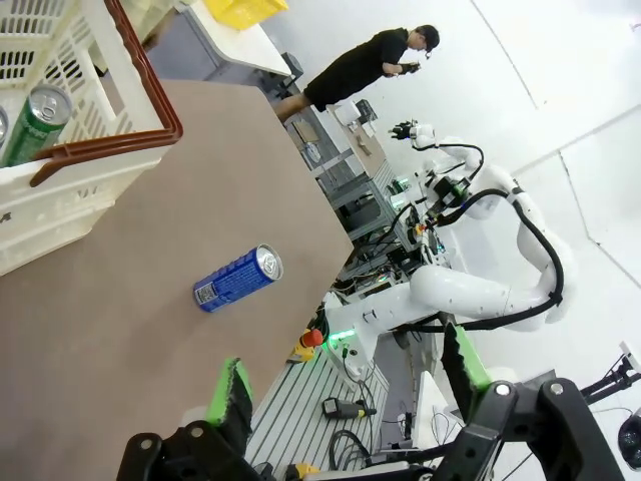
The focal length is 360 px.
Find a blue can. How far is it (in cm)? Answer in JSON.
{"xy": [239, 279], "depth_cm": 47.2}
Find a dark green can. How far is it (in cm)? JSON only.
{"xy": [38, 123], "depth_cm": 23.9}
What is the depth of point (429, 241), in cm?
273.8
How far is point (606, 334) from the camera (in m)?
2.430
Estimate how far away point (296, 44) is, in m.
3.780
